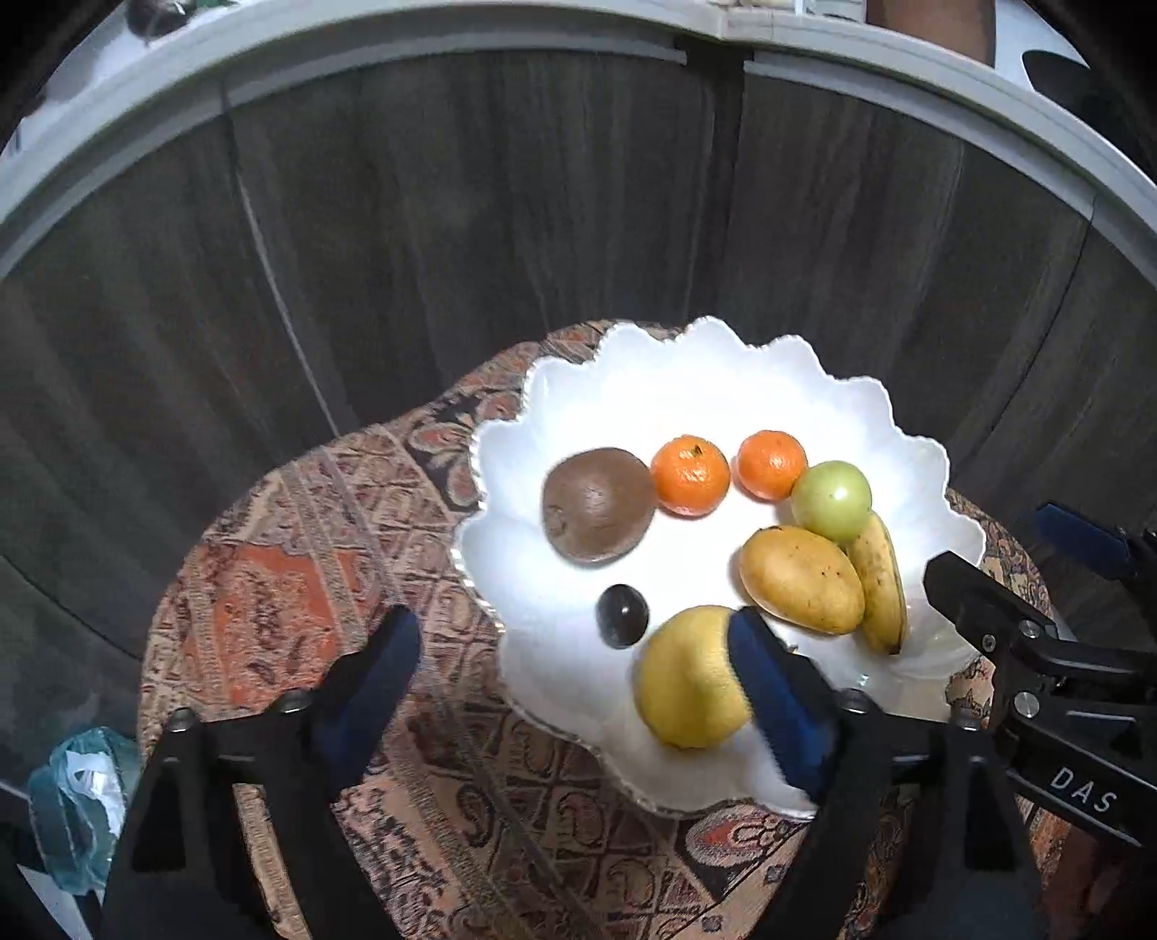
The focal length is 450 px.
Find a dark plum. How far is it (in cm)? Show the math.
Position in the image: (621, 615)
Edge pixels: (596, 622), (648, 609)
Size in the image = √((648 − 596)² + (622 − 609)²) = 54 px
Real size ≈ 2.5 cm
Distance = focal length × real size ÷ size in the image = 450 × 2.5 ÷ 54 = 20.8 cm
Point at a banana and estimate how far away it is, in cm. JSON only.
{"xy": [879, 582], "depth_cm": 19.4}
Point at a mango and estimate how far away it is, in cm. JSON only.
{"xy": [801, 578], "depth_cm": 19.3}
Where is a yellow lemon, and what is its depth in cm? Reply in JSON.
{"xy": [690, 678], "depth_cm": 15.4}
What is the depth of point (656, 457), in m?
0.246
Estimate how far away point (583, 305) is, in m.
0.438
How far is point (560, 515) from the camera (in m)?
0.207
